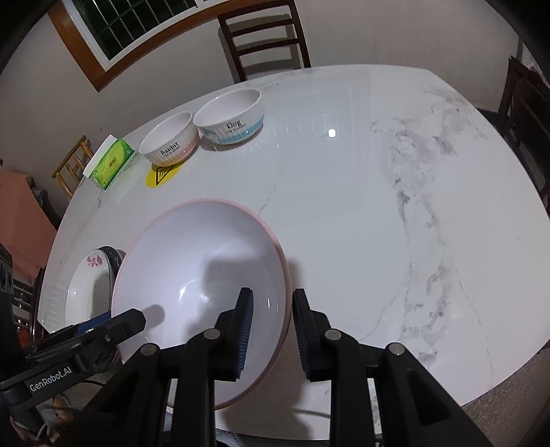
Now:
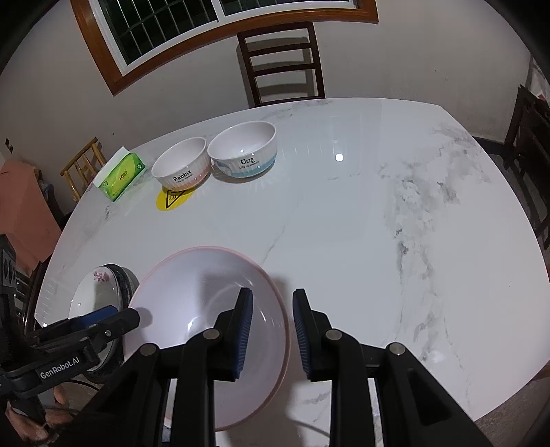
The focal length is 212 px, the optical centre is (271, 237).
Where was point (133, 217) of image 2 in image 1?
[124, 200]
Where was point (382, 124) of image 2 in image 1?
[371, 86]
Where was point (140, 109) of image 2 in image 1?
[126, 101]
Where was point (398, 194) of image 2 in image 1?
[392, 146]
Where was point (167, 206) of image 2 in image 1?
[157, 183]
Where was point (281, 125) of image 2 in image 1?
[267, 95]
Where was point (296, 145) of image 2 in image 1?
[284, 110]
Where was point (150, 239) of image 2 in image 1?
[141, 217]
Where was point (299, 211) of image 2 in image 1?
[291, 169]
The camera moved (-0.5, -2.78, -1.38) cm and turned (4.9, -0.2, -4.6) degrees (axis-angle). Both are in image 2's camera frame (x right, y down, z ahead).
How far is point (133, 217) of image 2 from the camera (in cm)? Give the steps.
Same point in image 1: (124, 200)
Lens distortion: too large to triangulate
Depth by eye: about 36.9 cm
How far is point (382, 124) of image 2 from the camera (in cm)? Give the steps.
Same point in image 1: (371, 86)
Lens distortion: too large to triangulate
Depth by eye: about 36.0 cm
